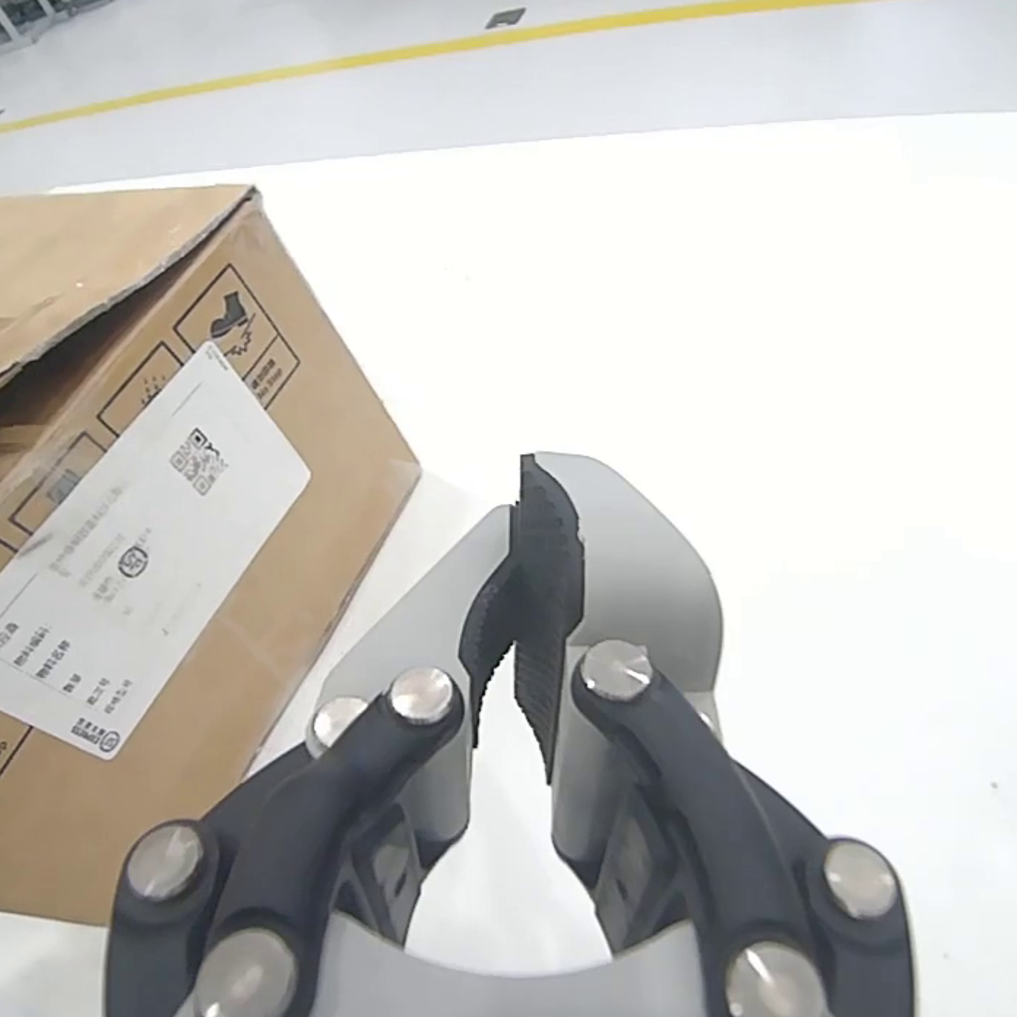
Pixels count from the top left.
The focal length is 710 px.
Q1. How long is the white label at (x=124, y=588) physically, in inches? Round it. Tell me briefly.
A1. About 5 inches.

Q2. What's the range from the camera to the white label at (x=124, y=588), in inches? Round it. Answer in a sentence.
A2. I'd say 9 inches.

